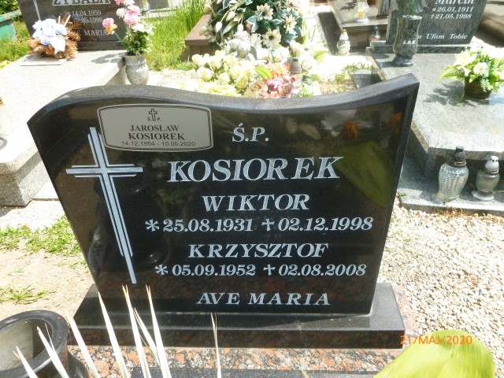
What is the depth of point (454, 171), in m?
1.736
